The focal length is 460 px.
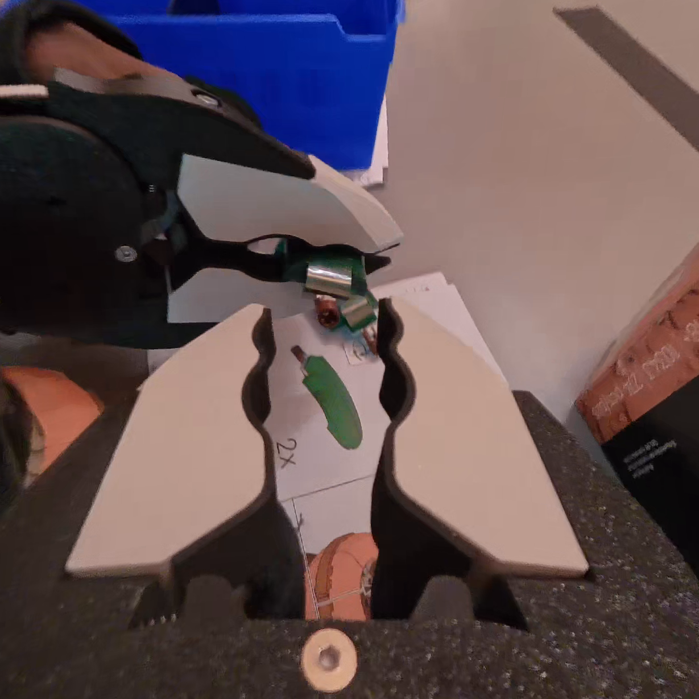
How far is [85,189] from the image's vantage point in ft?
0.391

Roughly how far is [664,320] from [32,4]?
0.747ft

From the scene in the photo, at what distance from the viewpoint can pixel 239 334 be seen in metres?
0.108

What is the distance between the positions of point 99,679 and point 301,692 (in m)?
0.021

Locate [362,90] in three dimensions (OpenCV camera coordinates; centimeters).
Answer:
(0.7, -15.3, 26.7)

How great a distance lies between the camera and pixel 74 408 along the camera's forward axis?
154mm

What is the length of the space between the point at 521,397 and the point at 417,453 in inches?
1.14

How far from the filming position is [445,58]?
0.408m

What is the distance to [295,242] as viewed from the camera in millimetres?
168

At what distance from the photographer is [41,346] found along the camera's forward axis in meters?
0.247

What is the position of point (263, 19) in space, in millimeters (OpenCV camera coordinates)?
(-44, -168, 228)

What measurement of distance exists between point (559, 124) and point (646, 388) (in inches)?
10.27

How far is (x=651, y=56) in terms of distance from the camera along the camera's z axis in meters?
0.415

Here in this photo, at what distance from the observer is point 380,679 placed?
4.8 cm

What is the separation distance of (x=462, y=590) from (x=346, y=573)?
0.145 m

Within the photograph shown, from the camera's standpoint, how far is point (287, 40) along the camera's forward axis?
237 millimetres

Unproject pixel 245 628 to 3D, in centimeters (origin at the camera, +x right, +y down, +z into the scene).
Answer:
(-1.2, 3.2, 5.2)
